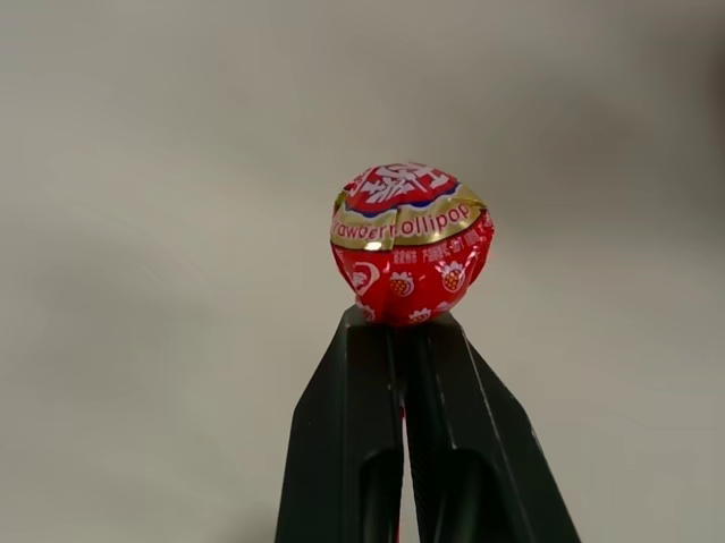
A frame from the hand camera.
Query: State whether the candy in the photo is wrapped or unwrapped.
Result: Still wrapped
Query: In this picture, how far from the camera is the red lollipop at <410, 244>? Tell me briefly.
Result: Around 2.8 inches.
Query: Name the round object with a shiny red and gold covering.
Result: It is a strawberry lollipop.
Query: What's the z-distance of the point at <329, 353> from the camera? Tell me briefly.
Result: It's 2.9 inches away.
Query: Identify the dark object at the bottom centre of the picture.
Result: It is a black gripper with its two jaws close together.
